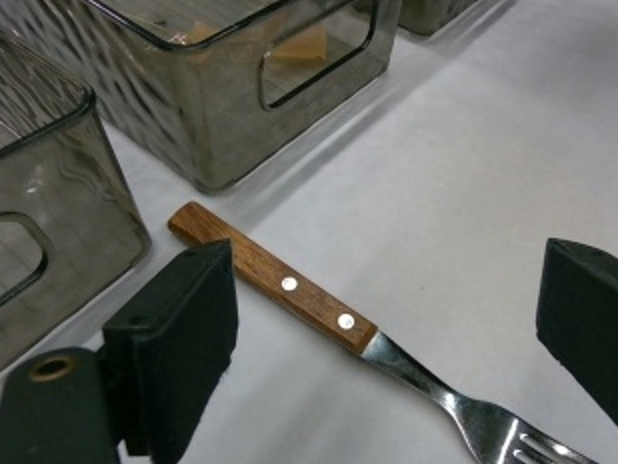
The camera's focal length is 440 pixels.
What's the depth of the surface at 579,215 in this frame?
Roughly 8.3 in.

Camera distance of the wooden handle at 275,281?
Roughly 6.7 in.

20 in: is the surface at 107,295 farther than that from the camera? Return a boolean.
False

Is it more than 3 in from the camera to the surface at 533,429? Return a boolean.
True

For this image, determine the depth of the surface at 153,79.
Roughly 6.6 in.

What's nearer the camera in this picture, the surface at 105,209 or the surface at 497,75?
The surface at 105,209.

